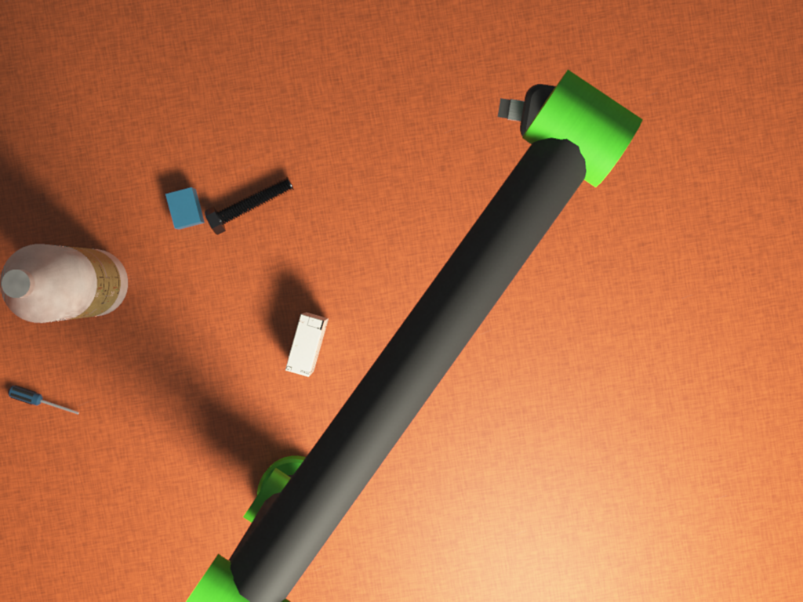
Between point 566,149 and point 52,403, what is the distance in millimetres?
847

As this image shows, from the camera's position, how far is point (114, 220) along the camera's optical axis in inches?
60.05

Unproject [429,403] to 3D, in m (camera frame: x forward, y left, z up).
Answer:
(1.529, -0.037, -0.135)

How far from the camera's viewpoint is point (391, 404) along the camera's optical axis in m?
0.95

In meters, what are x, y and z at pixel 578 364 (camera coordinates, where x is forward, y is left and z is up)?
(1.528, -0.233, -0.084)

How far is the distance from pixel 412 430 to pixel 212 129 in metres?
0.47

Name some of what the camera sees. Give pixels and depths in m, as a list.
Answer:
- box (307, 344): 1.446 m
- block (185, 208): 1.494 m

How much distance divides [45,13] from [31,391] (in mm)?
495

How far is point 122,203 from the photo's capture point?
5.003ft

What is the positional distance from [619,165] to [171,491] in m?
0.73

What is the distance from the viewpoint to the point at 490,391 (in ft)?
5.02

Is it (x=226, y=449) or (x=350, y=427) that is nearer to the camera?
(x=350, y=427)

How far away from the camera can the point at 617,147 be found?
975 mm

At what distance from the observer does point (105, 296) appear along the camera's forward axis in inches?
56.06

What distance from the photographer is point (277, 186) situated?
150.4cm

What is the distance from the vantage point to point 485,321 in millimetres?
1527

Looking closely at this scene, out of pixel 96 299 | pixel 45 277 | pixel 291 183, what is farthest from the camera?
pixel 291 183

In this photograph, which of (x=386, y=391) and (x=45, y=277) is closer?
(x=386, y=391)
